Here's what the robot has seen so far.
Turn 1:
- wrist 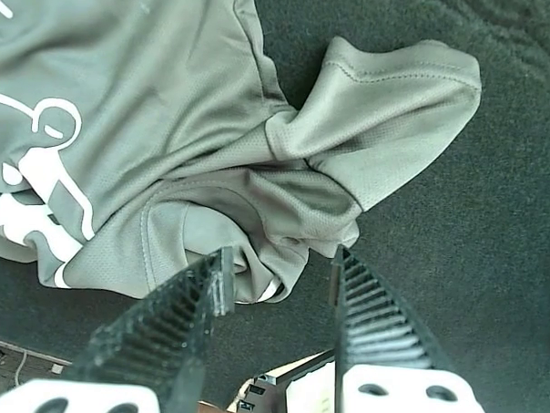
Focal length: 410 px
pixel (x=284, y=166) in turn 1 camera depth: 20.9 cm
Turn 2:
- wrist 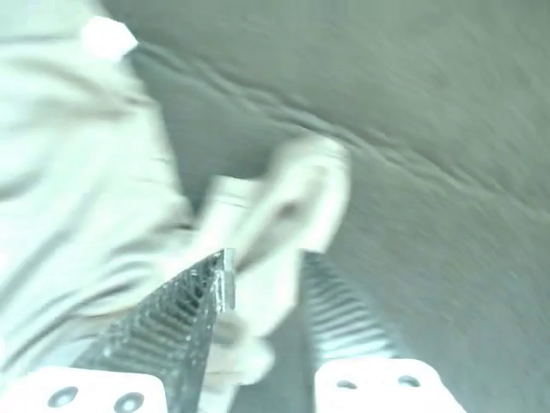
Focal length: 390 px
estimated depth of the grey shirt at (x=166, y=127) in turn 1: 20.4 cm
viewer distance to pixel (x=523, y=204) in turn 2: 22.4 cm
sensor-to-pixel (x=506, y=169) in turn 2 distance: 22.1 cm
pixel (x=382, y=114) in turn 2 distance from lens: 21.6 cm
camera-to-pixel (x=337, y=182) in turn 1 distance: 18.5 cm
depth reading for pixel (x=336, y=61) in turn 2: 21.0 cm
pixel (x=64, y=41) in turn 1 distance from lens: 18.9 cm
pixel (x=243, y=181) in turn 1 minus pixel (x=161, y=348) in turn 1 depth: 12.1 cm
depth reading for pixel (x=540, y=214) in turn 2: 22.6 cm
